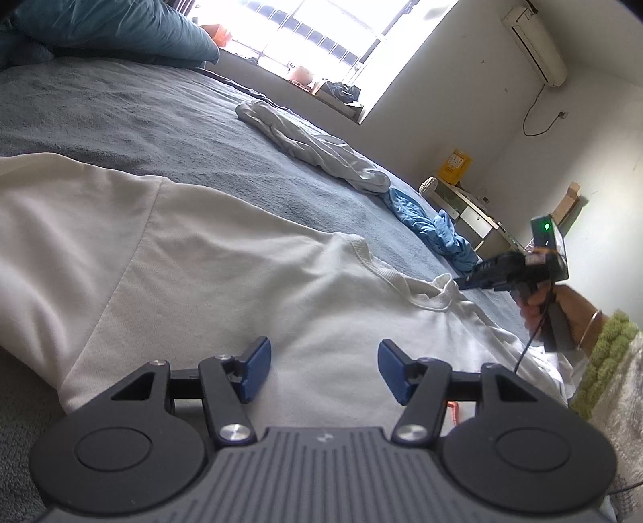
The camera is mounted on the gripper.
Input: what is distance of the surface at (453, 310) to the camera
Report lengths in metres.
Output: It's 0.36 metres away.
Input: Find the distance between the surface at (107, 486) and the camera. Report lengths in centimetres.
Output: Estimated at 4 centimetres.
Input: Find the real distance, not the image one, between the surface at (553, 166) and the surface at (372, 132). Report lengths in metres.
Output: I get 1.50 metres.
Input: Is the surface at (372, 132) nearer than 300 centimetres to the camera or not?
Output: yes
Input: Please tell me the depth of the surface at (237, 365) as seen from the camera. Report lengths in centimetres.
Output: 10 centimetres from the camera.
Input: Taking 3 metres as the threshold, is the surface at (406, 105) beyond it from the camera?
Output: no
